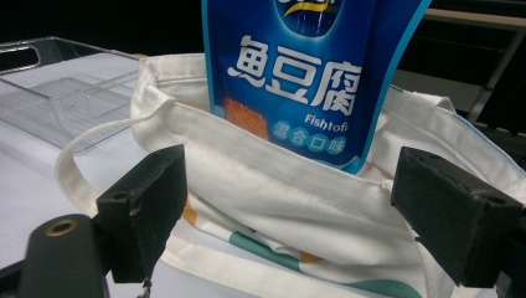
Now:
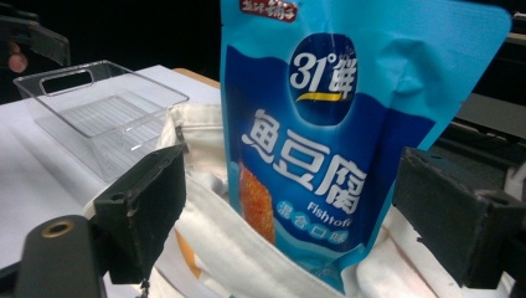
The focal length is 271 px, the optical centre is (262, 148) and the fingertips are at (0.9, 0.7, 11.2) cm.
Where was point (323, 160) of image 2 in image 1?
[315, 71]
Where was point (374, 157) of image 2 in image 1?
[367, 49]
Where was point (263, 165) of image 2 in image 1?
[254, 91]
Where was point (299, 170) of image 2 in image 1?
[293, 86]
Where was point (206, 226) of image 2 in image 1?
[203, 154]
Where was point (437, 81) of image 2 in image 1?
out of view
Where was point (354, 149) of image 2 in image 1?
[346, 50]
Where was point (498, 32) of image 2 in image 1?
out of view
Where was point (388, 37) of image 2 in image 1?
out of view
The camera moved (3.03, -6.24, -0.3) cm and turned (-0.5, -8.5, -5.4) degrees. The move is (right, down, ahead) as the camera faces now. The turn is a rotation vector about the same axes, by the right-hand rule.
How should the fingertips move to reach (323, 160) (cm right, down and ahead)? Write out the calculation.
Match in image 1: (315, 71)
Lens distortion: small
With the camera's turn undone = (315, 71) rotated by (0.5, 8.5, 5.4) degrees = (366, 73)
Parallax in y = 73 − 160 = -87 px
Pixels from centre = 73 − 148 = -75 px
Depth = (focal length × move down − pixels from centre × move ahead) ÷ parallax = (271 × (-6.24) − (-75) × (-0.3)) ÷ (-87) = (-1691.04 − 22.5) ÷ (-87) = -1713.54 ÷ (-87) = 19.7 cm
Right of the camera = (x − centre x) × depth ÷ focal length = (323 − 262) × 19.7 ÷ 271 = 4.4 cm
Down from the camera = (y − centre y) × depth ÷ focal length = (160 − 148) × 19.7 ÷ 271 = 0.9 cm
Offset = (right, down, depth) − fingertips = (4.4, 0.9, 19.7) − (0.9, 0.7, 11.2) = (3.5, 0.2, 8.5) cm
Would the fingertips close on that exact spot? no
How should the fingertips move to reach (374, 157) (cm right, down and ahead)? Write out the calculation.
Match in image 1: (367, 49)
Lens distortion: small
With the camera's turn undone = (367, 49) rotated by (0.5, 8.5, 5.4) degrees = (427, 52)
Parallax in y = 52 − 157 = -105 px
Pixels from centre = 52 − 148 = -96 px
Depth = (focal length × move down − pixels from centre × move ahead) ÷ parallax = (271 × (-6.24) − (-96) × (-0.3)) ÷ (-105) = (-1691.04 − 28.8) ÷ (-105) = -1719.84 ÷ (-105) = 16.4 cm
Right of the camera = (x − centre x) × depth ÷ focal length = (374 − 262) × 16.4 ÷ 271 = 6.8 cm
Down from the camera = (y − centre y) × depth ÷ focal length = (157 − 148) × 16.4 ÷ 271 = 0.5 cm
Offset = (right, down, depth) − fingertips = (6.8, 0.5, 16.4) − (0.9, 0.7, 11.2) = (5.9, -0.2, 5.2) cm
Would the fingertips close on that exact spot? no
